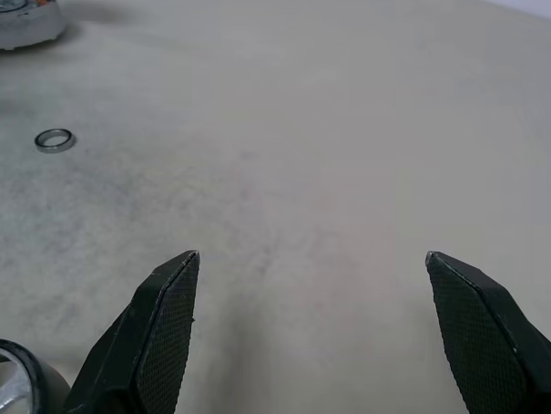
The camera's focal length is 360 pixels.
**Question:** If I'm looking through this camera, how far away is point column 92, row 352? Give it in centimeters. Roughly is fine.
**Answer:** 6

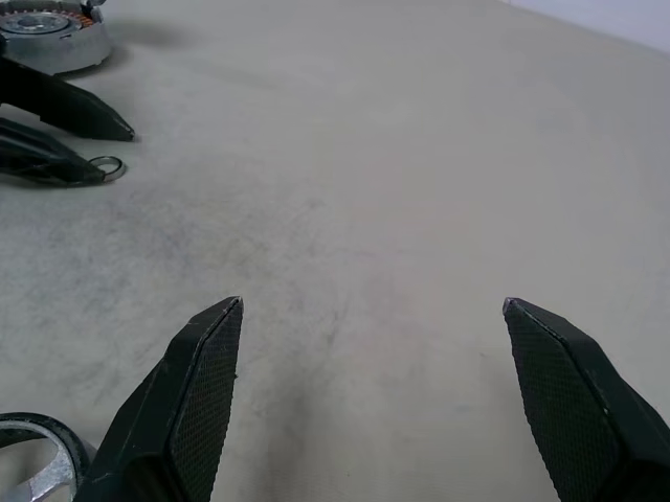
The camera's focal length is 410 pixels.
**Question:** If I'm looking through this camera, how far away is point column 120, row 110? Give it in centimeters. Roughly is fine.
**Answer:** 25

